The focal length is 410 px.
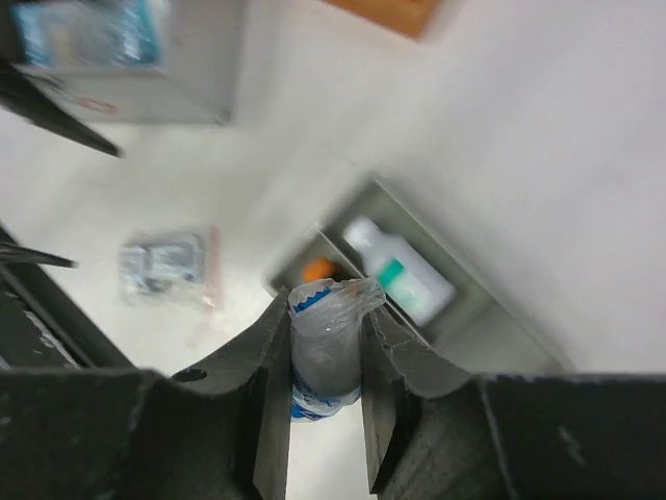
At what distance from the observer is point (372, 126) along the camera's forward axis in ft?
1.28

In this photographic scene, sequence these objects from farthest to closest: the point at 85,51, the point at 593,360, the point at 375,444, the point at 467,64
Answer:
the point at 85,51 > the point at 467,64 > the point at 593,360 > the point at 375,444

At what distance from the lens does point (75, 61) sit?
15.92 inches

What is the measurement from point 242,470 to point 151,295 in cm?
40.2

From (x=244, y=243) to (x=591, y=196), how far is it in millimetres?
321

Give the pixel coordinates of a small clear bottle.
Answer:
(325, 349)

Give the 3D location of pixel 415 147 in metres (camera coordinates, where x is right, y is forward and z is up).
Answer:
(0.078, 0.380, 0.097)

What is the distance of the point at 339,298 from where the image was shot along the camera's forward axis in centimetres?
13.1

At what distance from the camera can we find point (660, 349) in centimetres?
32.9

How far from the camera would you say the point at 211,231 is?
41.7 centimetres

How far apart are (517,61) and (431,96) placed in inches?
3.21

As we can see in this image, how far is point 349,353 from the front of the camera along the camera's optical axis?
125mm

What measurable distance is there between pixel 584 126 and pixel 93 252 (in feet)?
1.66

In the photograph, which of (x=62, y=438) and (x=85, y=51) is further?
(x=85, y=51)

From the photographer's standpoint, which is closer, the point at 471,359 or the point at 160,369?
the point at 471,359

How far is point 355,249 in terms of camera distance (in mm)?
358

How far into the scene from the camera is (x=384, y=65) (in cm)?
39.1

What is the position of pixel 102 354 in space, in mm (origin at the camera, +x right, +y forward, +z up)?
(-252, 440, -113)
